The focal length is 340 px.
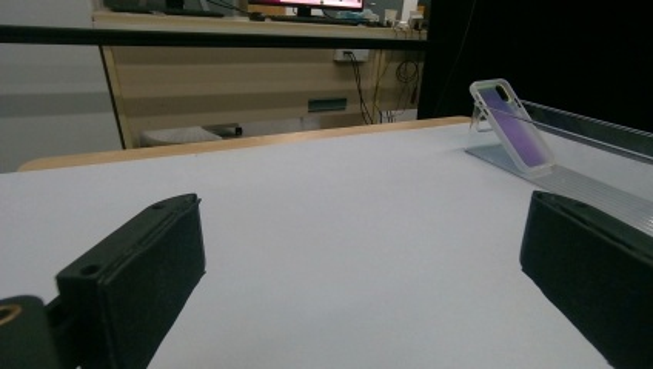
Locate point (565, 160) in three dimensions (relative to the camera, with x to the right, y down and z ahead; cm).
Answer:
(32.0, -3.2, 44.4)

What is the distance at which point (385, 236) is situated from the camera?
29.5 cm

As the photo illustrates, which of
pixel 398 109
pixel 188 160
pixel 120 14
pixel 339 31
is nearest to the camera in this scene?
pixel 188 160

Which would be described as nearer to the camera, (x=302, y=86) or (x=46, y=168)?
(x=46, y=168)

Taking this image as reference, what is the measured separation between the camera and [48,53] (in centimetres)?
107.0

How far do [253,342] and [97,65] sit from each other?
1.315m

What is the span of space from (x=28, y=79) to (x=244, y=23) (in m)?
0.744

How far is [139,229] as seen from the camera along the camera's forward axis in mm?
70

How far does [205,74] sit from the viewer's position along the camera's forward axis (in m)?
1.337

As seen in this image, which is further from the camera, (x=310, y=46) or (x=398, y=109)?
(x=398, y=109)

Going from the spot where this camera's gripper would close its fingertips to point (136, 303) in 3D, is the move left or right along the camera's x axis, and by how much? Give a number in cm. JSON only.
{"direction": "left", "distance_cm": 4.6}

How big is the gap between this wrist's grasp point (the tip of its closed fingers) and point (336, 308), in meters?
0.129

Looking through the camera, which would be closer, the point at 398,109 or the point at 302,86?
the point at 302,86

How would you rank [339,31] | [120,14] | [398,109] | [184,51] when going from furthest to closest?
[398,109] > [339,31] > [184,51] > [120,14]

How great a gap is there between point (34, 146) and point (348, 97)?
127.6 cm

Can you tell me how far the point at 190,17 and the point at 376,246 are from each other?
1.304 meters

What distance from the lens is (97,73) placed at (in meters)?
1.155

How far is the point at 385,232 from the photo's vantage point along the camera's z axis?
299mm

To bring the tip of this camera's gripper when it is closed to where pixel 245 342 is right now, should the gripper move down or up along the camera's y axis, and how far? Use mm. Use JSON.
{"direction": "down", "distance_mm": 83}

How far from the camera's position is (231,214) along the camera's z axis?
31.0 centimetres

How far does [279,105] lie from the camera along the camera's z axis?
154.2 cm

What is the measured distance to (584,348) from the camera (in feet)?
0.659

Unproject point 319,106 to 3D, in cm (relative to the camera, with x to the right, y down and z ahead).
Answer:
(-3.6, -38.0, 163.1)

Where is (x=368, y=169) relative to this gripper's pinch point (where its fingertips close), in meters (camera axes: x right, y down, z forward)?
(0.043, -0.026, 0.306)

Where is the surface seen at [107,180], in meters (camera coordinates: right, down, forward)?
(-0.232, -0.004, 0.350)

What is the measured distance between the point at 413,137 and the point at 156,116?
114.9 centimetres
